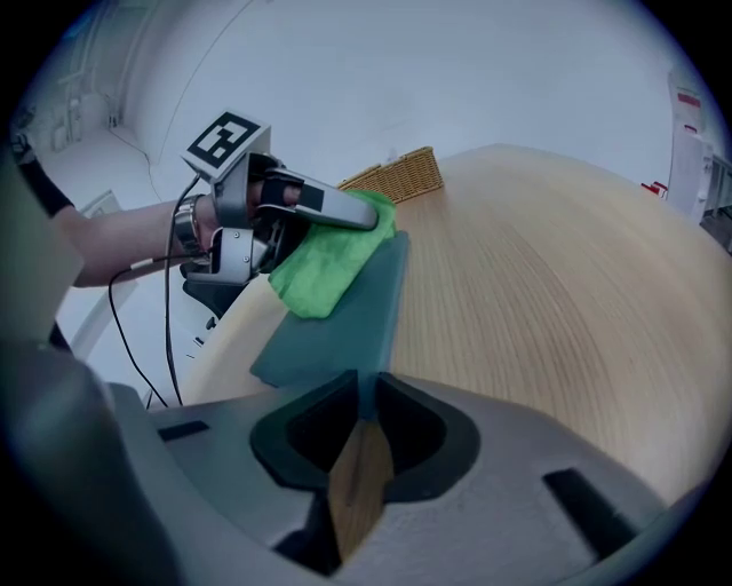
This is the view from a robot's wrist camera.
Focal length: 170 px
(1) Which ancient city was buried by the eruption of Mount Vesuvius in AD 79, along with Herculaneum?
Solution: Pompeii
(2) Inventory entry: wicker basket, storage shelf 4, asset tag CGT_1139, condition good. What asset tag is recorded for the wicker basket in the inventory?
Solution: The recorded asset tag is CGT_1139.
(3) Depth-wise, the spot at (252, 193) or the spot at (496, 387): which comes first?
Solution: spot at (496, 387)
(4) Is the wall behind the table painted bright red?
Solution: No, it's pale.
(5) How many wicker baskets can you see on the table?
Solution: There is one wicker basket.
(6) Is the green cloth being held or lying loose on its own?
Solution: It is being held by the other gripper.
